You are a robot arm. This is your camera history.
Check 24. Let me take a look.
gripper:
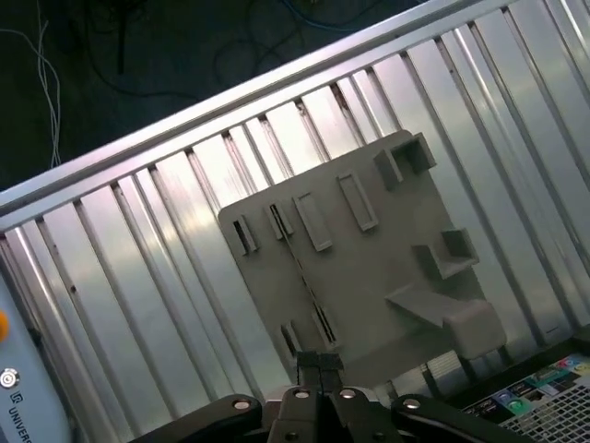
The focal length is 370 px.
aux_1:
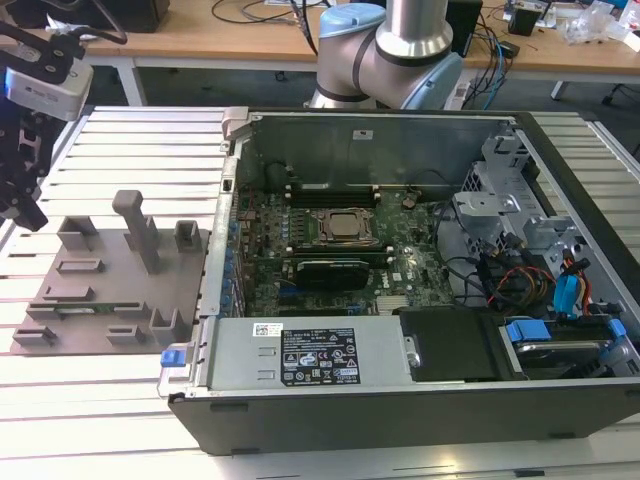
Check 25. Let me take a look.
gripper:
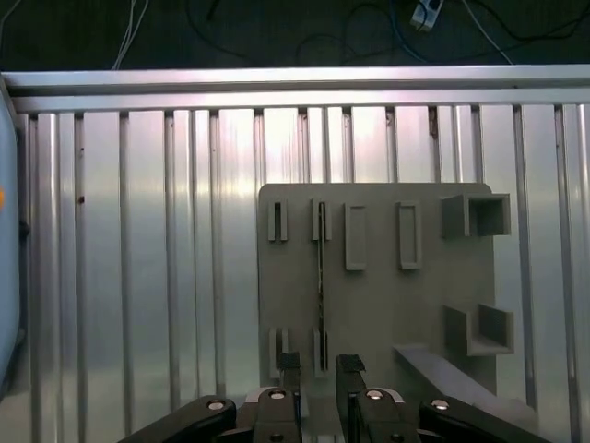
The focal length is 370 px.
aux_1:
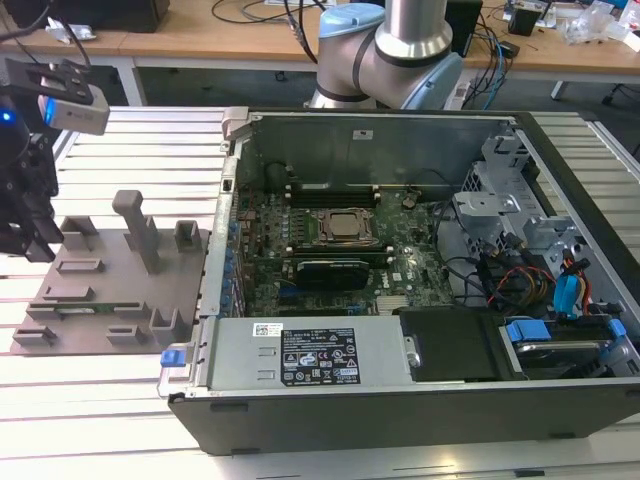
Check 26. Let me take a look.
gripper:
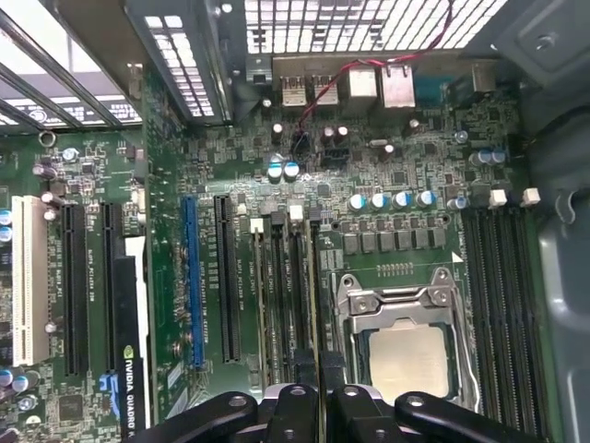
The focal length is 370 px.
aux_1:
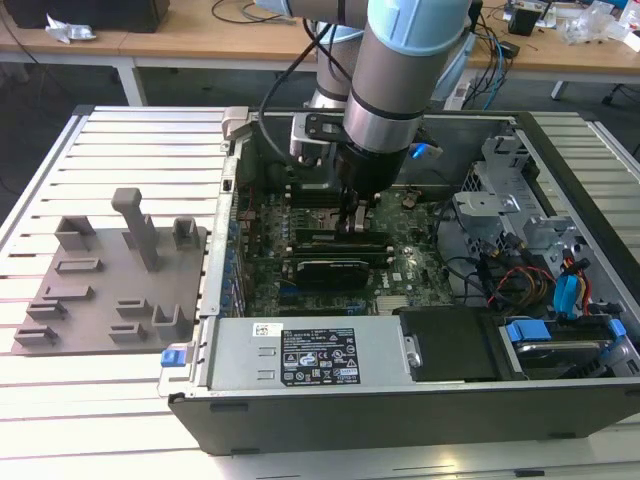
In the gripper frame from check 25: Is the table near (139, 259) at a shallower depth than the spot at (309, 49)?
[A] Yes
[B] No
A
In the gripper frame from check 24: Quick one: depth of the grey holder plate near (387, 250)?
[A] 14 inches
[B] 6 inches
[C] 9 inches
A
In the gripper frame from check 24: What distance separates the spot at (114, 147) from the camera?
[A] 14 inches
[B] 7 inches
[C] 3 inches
A
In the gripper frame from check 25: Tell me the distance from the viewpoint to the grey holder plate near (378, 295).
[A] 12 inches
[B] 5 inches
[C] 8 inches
A
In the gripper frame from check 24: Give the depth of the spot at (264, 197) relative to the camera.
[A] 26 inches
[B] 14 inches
B
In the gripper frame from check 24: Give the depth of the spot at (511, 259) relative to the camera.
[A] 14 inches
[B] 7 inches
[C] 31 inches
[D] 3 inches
A
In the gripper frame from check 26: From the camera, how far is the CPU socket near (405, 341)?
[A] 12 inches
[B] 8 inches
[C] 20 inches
B
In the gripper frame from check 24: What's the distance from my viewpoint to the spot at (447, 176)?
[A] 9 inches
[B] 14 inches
B
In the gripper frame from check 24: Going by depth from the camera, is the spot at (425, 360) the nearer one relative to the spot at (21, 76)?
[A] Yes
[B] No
A
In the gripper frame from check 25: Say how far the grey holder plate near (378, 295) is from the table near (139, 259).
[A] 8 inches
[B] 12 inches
A
